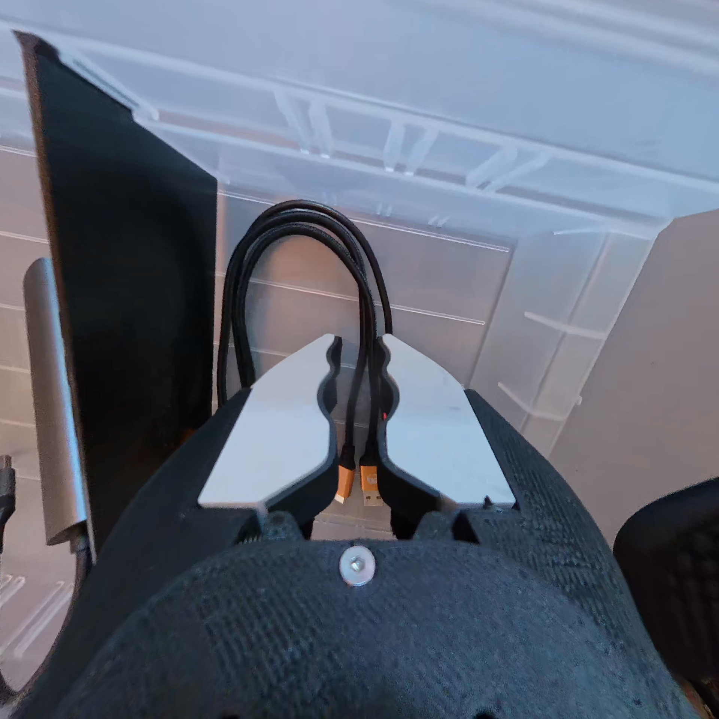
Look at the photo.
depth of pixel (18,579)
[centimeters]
About 13.9 cm from the camera.
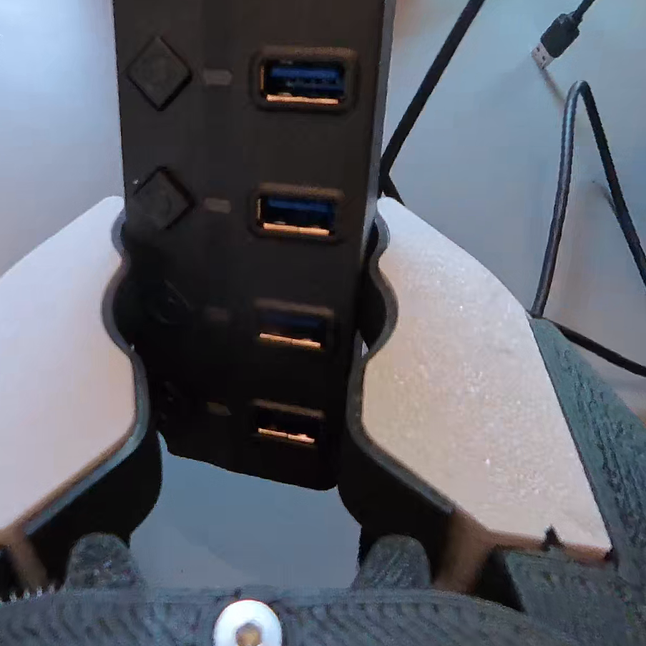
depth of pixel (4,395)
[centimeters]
About 7.4 cm from the camera.
